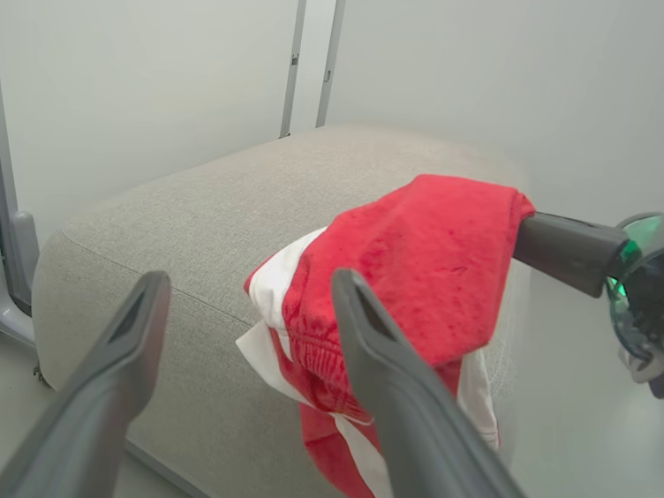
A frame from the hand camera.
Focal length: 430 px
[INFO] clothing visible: Y
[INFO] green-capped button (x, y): Not in this picture
